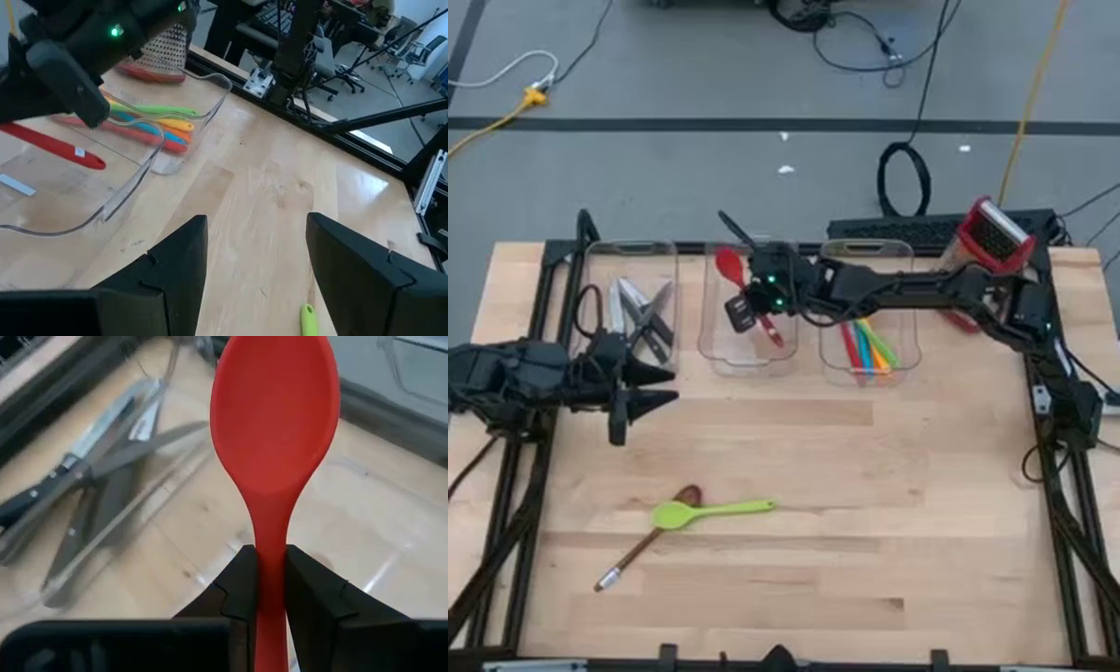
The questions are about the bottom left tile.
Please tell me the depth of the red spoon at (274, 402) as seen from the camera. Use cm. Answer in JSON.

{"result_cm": 9.4}

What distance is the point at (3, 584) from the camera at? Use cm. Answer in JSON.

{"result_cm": 25.8}

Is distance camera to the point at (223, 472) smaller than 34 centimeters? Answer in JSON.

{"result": true}

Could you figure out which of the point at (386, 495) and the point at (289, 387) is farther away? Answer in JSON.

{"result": "point at (386, 495)"}

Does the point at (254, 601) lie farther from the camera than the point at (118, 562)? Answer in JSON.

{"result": false}

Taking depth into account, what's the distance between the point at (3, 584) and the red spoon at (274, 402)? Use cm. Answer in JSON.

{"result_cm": 27.8}

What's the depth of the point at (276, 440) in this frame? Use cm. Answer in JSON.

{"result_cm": 9.4}

